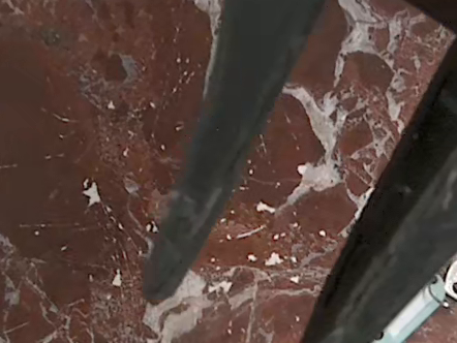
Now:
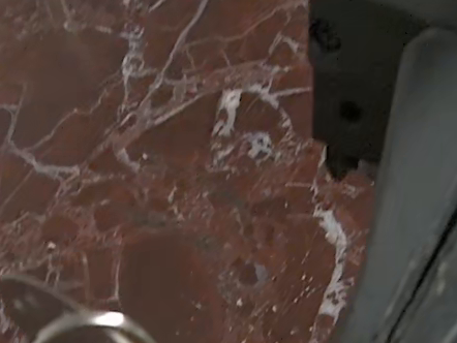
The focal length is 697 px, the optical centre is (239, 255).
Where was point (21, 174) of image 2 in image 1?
out of view
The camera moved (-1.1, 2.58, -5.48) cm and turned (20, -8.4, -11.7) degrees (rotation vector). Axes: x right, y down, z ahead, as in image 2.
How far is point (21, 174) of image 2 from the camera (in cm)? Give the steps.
Match in image 1: out of view, so can't triangulate
Estimated depth ≈ 58.1 cm
